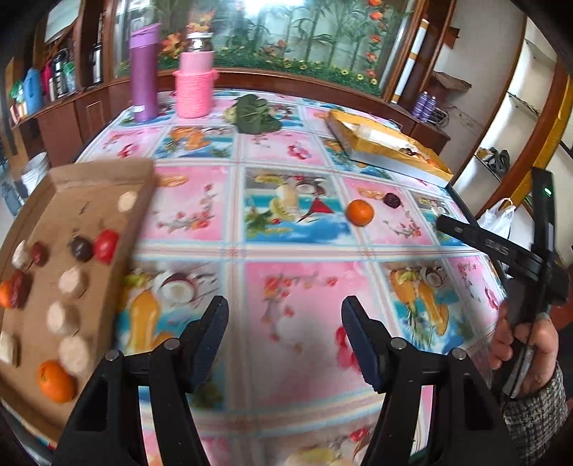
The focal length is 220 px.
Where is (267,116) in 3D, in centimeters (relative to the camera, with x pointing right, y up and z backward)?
(-3.4, 23.5, -36.8)

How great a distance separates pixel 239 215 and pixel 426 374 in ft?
0.708

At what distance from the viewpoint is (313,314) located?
0.588 ft

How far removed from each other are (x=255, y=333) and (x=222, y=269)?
0.211ft

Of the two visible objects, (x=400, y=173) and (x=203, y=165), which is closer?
(x=203, y=165)

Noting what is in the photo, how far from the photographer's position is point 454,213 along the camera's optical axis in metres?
0.363

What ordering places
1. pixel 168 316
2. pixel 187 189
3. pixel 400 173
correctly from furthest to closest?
pixel 400 173 > pixel 187 189 > pixel 168 316

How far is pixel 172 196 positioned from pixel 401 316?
28.4 cm

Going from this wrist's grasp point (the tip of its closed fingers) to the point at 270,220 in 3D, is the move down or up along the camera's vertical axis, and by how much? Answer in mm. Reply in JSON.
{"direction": "up", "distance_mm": 57}

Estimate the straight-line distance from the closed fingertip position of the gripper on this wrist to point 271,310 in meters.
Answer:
0.050

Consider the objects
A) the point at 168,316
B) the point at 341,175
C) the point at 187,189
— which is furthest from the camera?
the point at 341,175

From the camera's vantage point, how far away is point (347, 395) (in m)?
0.137

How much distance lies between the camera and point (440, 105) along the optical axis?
1.132 meters

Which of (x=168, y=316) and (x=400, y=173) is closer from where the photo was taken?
(x=168, y=316)

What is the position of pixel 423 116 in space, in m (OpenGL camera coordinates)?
(0.959, 0.867, -1.130)

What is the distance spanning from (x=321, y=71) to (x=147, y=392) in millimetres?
1513

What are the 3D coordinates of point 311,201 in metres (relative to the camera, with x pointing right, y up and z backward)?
(0.033, 0.049, -0.270)

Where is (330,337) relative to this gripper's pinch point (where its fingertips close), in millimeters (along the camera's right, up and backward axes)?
(38, -45, -38)

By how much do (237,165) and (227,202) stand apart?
75mm

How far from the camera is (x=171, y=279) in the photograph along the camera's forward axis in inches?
6.71

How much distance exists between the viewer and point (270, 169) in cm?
29.6

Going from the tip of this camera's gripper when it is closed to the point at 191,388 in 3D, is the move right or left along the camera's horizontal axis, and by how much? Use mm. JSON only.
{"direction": "left", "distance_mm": 33}

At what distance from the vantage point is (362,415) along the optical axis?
0.125m

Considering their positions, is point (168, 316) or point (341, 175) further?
point (341, 175)

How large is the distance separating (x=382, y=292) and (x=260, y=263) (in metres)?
0.127

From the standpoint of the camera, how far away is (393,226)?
0.278 metres

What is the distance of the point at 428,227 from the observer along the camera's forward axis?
30.2 cm
